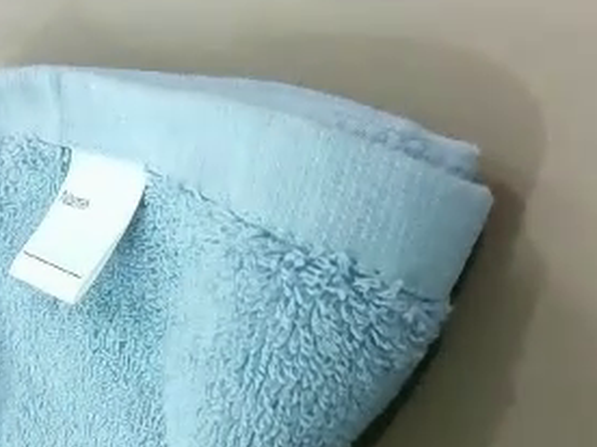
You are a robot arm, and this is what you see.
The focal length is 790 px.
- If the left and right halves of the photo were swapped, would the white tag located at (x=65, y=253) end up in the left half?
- no
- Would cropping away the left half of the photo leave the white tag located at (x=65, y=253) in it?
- no
